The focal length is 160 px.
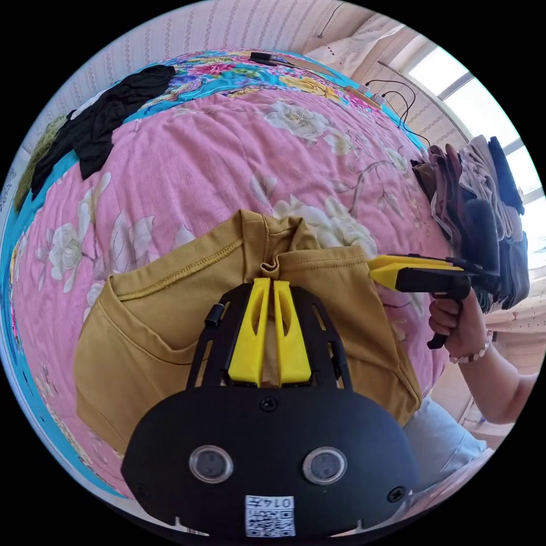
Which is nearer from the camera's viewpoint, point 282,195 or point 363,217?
point 282,195

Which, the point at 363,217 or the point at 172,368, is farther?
the point at 363,217

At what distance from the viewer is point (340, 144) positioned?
20.8cm

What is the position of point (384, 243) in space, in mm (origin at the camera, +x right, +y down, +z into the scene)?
(170, -55, 209)

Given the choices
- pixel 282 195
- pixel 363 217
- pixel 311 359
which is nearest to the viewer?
pixel 311 359

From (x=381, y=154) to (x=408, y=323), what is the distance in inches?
13.91

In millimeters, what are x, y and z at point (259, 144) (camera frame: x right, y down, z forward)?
(-20, -185, 174)

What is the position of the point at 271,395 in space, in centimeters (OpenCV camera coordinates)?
(-0.1, 4.2, 4.9)

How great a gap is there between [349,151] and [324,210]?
157 millimetres

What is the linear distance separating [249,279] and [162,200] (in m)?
0.135

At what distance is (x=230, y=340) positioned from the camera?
0.073 metres

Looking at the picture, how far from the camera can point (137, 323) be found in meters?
0.127

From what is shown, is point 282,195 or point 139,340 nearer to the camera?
point 139,340

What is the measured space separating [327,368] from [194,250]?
153 millimetres

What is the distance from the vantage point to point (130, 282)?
13.1cm

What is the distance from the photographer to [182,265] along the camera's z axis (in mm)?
145

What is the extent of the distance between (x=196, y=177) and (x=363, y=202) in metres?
0.237

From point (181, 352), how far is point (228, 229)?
135 millimetres

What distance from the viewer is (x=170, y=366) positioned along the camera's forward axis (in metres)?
0.130

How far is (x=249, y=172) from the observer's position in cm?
16.9

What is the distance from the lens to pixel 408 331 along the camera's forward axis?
0.640ft

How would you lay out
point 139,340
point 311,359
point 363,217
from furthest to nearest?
1. point 363,217
2. point 139,340
3. point 311,359

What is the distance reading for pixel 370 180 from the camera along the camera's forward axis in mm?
217
